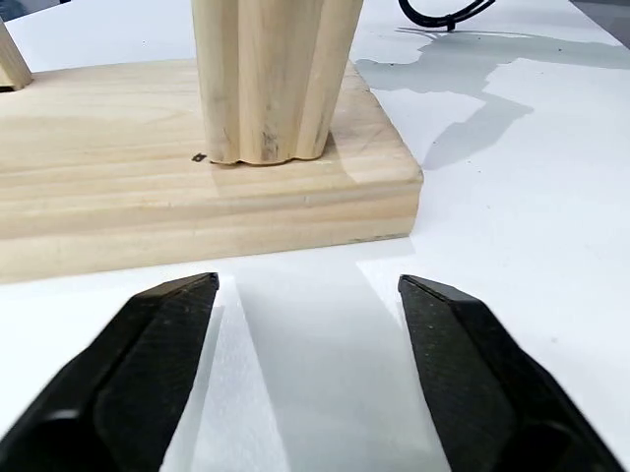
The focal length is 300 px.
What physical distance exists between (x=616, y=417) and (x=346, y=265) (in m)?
0.085

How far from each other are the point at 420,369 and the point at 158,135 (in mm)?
127

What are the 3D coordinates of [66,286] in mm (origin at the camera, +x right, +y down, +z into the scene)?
(-89, 10, 107)

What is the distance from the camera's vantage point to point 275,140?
0.333ft

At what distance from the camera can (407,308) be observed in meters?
0.092

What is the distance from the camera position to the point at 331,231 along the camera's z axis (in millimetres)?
114

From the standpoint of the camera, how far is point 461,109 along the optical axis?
7.19 inches

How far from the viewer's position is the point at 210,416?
0.080 meters

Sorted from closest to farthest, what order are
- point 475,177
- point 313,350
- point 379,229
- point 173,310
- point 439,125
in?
point 173,310, point 313,350, point 379,229, point 475,177, point 439,125

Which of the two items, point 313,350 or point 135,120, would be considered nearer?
point 313,350

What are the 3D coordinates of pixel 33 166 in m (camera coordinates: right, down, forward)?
(-0.101, -0.033, 0.107)

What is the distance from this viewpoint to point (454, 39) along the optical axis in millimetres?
263

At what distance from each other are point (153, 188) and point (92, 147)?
0.129 ft

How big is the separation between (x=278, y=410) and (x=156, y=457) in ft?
0.097

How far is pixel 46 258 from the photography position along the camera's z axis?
10.3cm

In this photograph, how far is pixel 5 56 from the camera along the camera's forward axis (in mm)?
142

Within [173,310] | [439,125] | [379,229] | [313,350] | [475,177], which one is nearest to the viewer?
[173,310]

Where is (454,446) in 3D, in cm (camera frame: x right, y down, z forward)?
(2.9, 4.0, 6.3)

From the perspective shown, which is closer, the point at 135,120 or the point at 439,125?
the point at 135,120

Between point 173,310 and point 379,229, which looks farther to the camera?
point 379,229

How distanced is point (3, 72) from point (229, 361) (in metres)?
0.187

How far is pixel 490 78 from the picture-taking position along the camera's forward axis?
0.211 meters
